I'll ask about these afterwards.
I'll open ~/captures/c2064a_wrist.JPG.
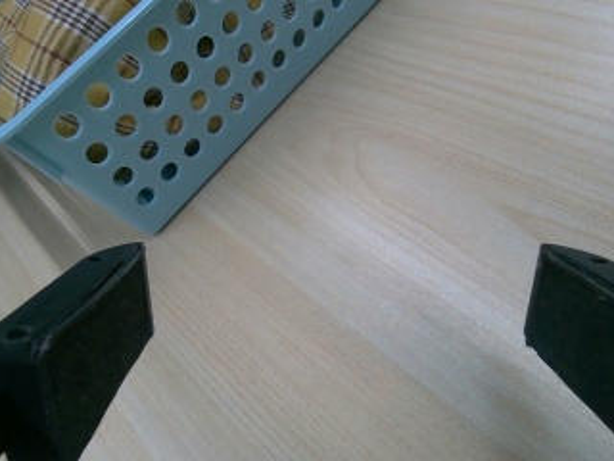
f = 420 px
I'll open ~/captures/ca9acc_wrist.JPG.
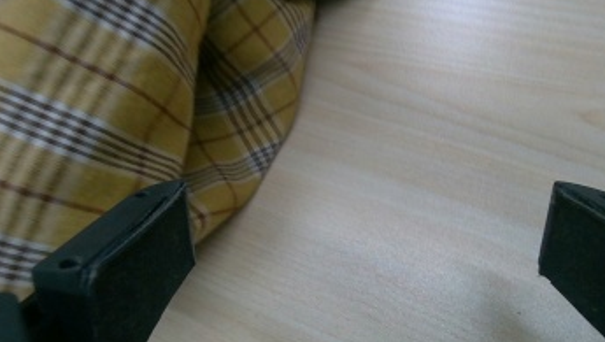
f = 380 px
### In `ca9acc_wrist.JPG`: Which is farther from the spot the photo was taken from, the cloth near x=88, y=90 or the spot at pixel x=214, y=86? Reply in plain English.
I'd go with the spot at pixel x=214, y=86.

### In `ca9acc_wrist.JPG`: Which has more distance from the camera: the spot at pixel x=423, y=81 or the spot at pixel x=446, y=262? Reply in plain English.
The spot at pixel x=423, y=81 is deeper.

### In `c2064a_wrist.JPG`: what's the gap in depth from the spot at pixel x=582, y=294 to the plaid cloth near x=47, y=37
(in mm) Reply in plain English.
The gap is 66 mm.

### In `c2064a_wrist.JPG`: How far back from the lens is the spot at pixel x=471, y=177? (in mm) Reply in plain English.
That's 166 mm.

